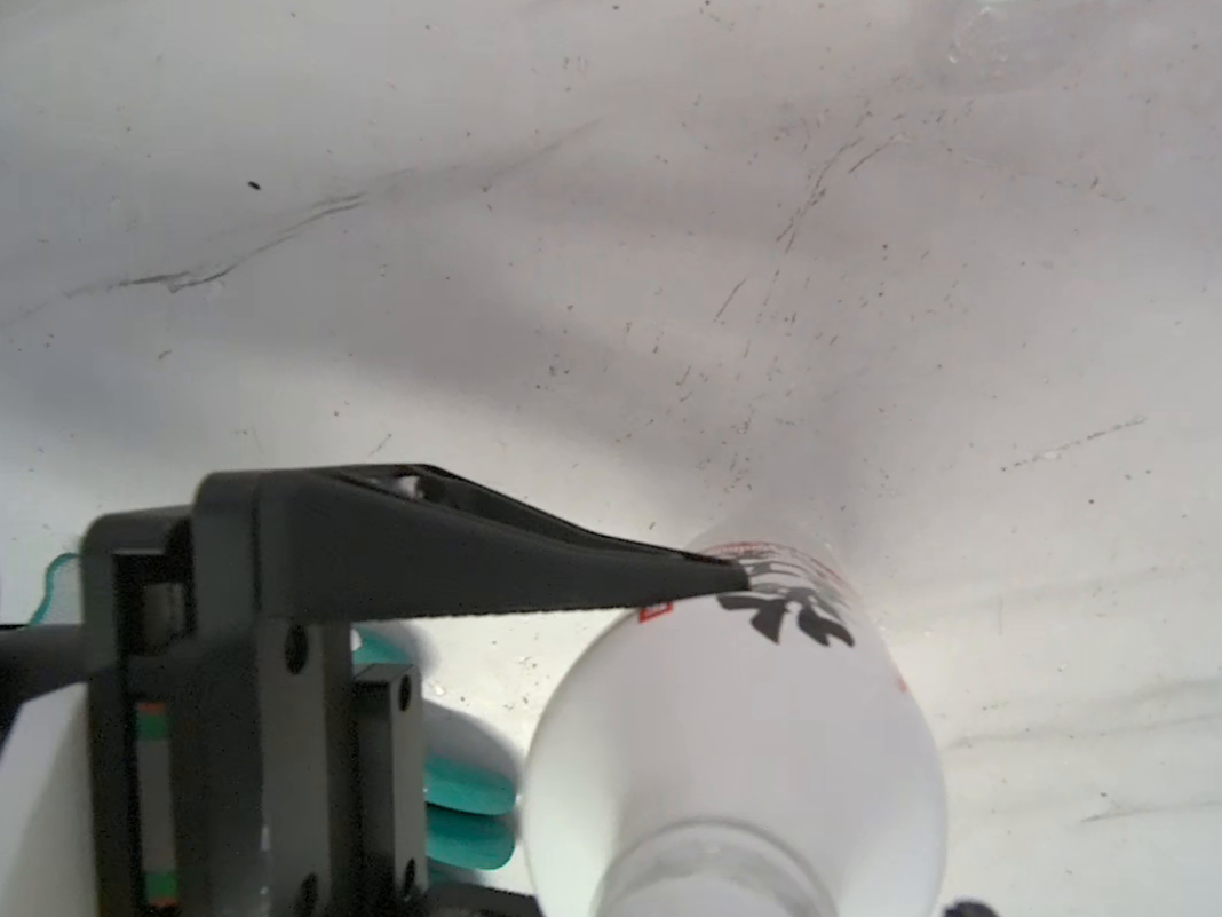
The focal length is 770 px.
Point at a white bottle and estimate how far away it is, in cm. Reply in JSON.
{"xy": [734, 777], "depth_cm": 11.1}
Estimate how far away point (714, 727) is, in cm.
11.6
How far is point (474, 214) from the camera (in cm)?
31.2
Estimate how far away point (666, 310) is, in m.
0.307
